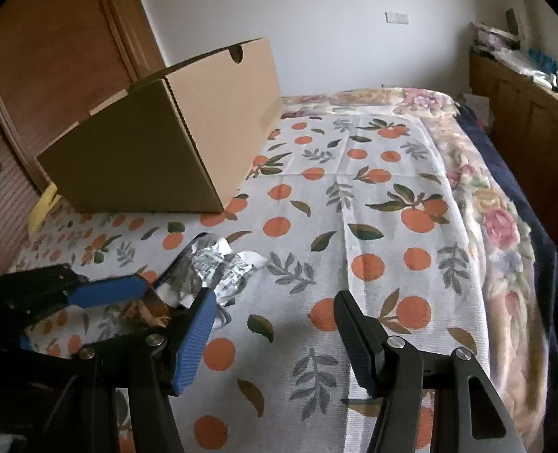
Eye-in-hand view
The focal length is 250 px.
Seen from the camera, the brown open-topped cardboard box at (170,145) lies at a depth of 0.160 meters.
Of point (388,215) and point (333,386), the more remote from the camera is point (388,215).
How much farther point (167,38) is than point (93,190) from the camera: 1.275 meters.
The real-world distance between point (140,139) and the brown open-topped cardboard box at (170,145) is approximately 0.029 meters.
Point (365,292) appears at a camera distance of 0.134 meters.
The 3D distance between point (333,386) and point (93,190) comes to 0.311 meters.
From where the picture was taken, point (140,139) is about 0.160 meters away.
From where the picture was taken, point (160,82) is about 0.122 meters away.
